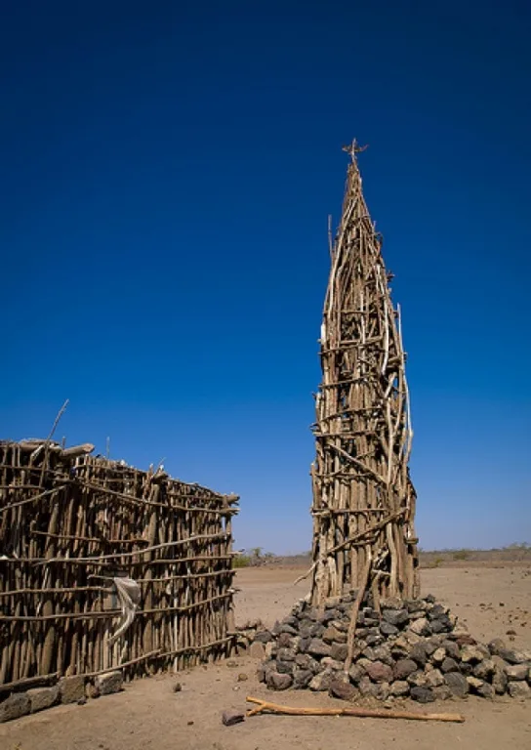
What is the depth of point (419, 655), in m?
7.590
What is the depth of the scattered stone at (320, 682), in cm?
777.3
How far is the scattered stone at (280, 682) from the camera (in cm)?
801.6
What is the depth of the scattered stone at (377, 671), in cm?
751.2
